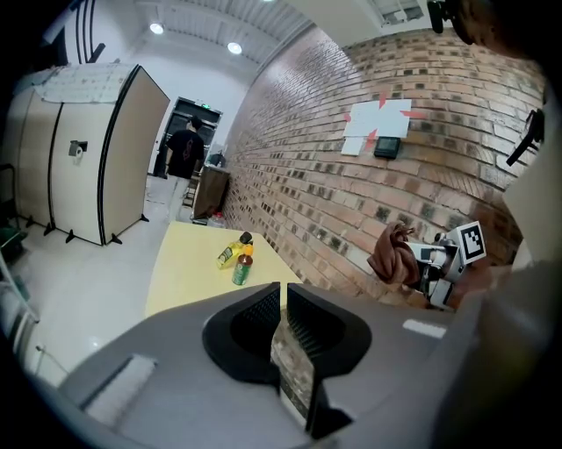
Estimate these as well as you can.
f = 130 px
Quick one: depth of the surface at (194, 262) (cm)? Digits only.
44.9
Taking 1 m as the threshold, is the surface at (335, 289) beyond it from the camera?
no
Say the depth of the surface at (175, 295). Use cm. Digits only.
28.8
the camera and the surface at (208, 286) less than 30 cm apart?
no
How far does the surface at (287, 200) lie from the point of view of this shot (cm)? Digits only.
80.6
